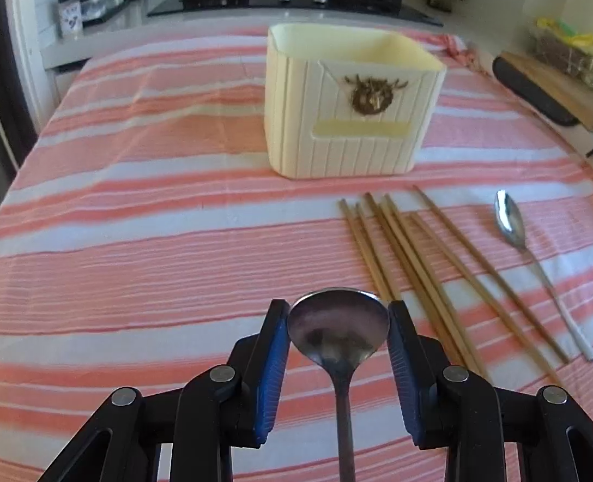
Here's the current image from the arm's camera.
1. How far away does the spot at pixel <313, 40> sit from the point where this was shot?
It's about 12.9 inches away.
2. Please report the distance between the lens and the spot at pixel <394, 209>.
That's 12.1 inches.
3. Along the viewing direction, how far away is the striped cloth near <132, 246>?
Close to 10.4 inches.
4. Quick sanity check: the spoon near <339, 327> more than 1.9 inches out from the camera?
Yes.
5. Looking at this photo, is the spot at pixel <524, 50> farther from the camera than the box near <350, 109>?
Yes.
